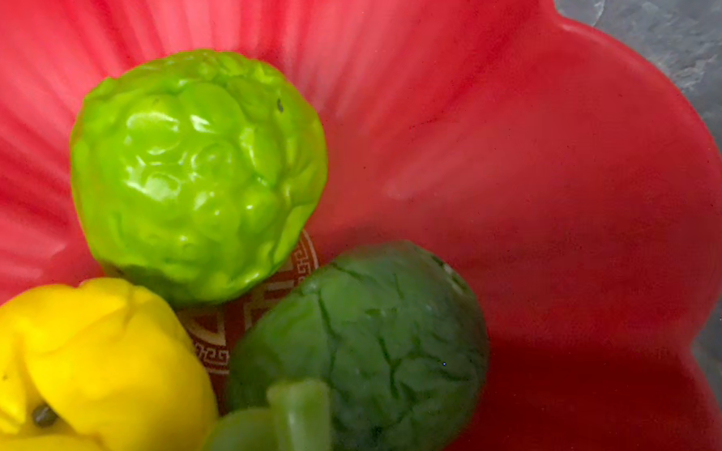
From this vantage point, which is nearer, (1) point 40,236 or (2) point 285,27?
(1) point 40,236

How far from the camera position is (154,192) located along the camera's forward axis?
12.2 centimetres

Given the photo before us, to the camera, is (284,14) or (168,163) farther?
(284,14)

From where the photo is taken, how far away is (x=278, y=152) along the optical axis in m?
0.135

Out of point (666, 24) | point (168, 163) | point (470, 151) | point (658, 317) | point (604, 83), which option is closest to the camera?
point (168, 163)

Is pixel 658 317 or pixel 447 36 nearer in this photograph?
pixel 658 317

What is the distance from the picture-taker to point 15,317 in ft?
0.355

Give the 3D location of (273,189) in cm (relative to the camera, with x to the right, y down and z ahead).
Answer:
(-2.3, -0.9, 13.4)

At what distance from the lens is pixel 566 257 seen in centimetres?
16.8

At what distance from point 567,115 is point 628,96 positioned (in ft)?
0.049

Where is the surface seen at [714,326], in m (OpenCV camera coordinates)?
(0.107, 0.029, 0.195)

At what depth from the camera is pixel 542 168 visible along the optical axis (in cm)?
17.4

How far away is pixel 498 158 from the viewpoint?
0.181 meters

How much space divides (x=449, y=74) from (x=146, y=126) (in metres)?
0.107

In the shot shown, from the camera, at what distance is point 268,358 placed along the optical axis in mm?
127

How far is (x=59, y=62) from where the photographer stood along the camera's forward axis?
0.180 metres

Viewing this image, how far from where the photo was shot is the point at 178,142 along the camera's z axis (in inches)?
4.80

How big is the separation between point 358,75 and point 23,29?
0.120 m

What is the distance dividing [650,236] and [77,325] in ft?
0.467

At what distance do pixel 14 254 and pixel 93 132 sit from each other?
78 mm

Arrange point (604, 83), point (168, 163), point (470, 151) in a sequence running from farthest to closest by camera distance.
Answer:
point (470, 151) → point (604, 83) → point (168, 163)

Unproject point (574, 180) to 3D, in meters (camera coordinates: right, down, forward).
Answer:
(0.058, -0.012, 0.170)

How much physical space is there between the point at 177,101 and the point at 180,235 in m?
0.030
